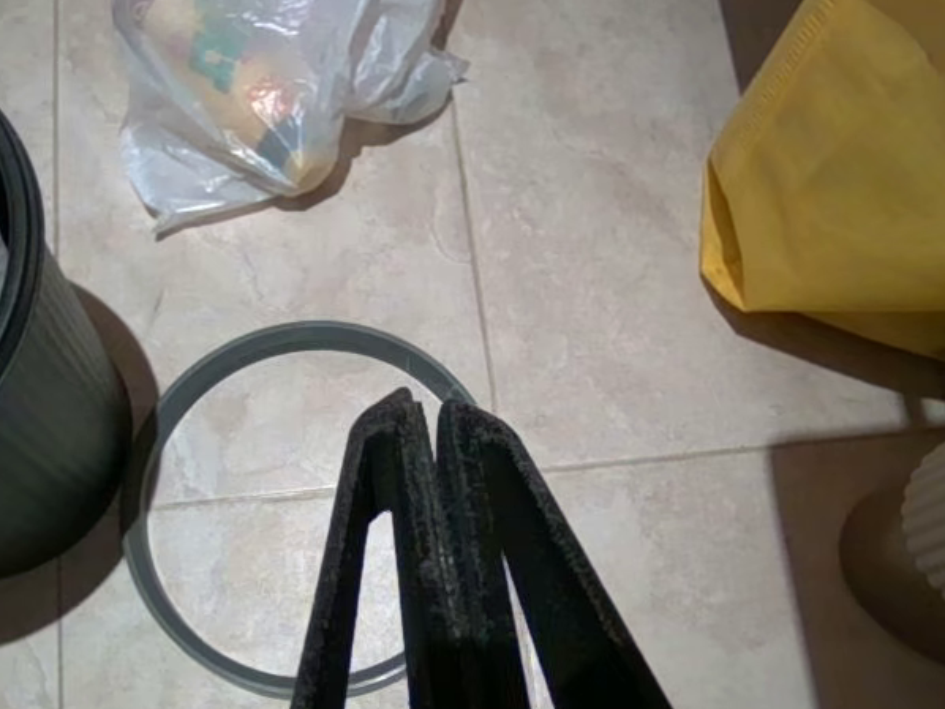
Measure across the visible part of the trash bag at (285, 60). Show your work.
Real span ≈ 22.5 cm
Edges: (128, 65), (449, 56)
Span in the image = √((449 - 128)² + (65 - 56)²) = 321 px
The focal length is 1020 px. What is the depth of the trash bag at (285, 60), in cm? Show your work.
Distance from the camera = focal length × real span / span in the image = 1020 × 22.5 / 321 = 71.5 cm
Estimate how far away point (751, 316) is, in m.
0.697
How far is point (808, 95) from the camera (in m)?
0.566
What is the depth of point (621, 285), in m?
0.708
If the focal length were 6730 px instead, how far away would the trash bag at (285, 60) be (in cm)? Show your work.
Distance from the camera = focal length × real span / span in the image = 6730 × 22.5 / 321 = 471.7 cm
